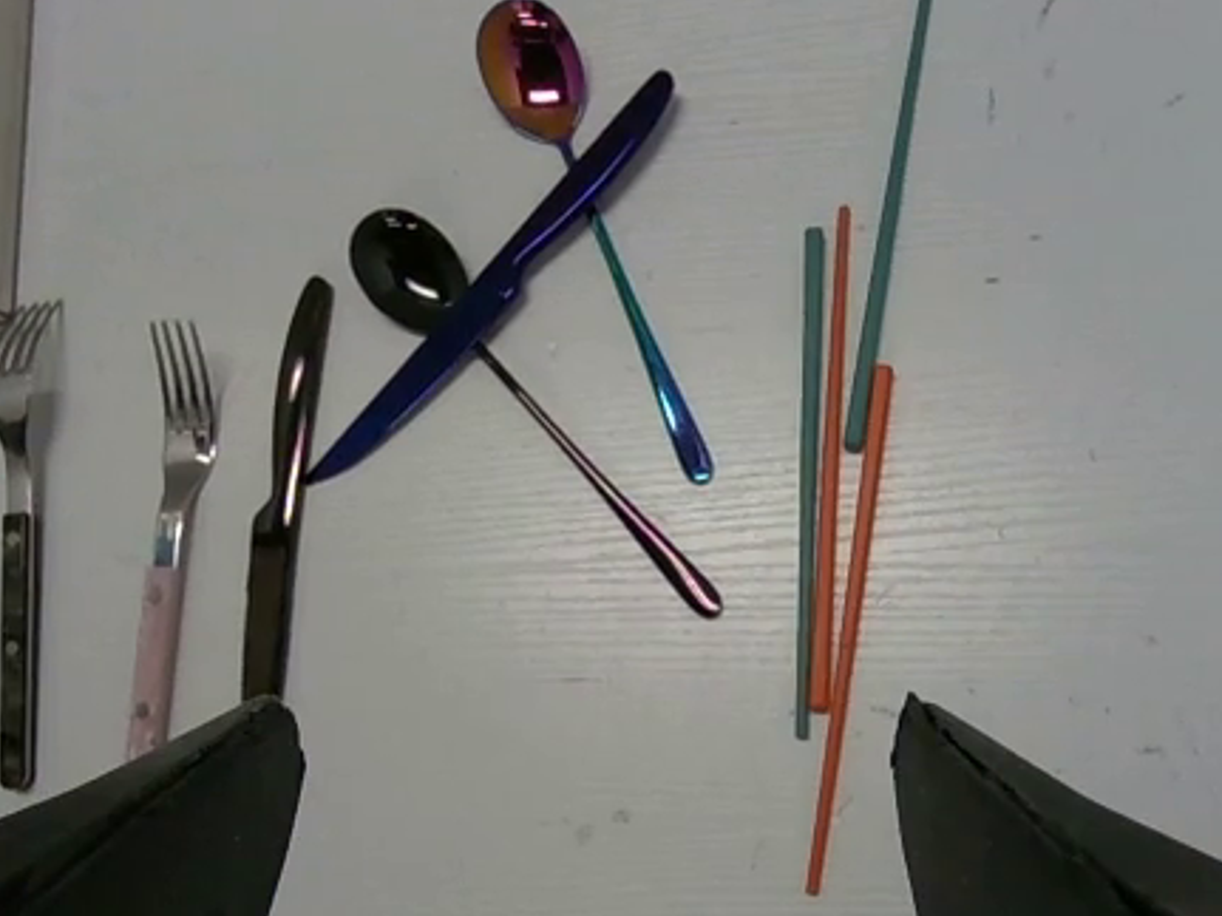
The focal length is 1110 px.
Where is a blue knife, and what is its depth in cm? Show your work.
Position in the image: (491, 290)
Endpoints: (336, 475), (673, 83)
Span in pixels = sqrt((673 - 336)**2 + (475 - 83)**2) = 517 px
Real span ~ 20.1 cm
Distance = focal length * real span / span in pixels = 1110 * 20.1 / 517 = 43.2 cm
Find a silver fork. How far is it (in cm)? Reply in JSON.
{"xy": [191, 409], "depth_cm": 46.1}
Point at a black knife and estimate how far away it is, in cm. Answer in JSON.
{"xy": [304, 358], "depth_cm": 45.1}
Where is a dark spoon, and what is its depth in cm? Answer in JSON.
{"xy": [404, 262], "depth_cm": 43.1}
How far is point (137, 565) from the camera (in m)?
0.459
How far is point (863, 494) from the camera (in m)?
0.395
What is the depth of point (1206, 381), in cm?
37.8
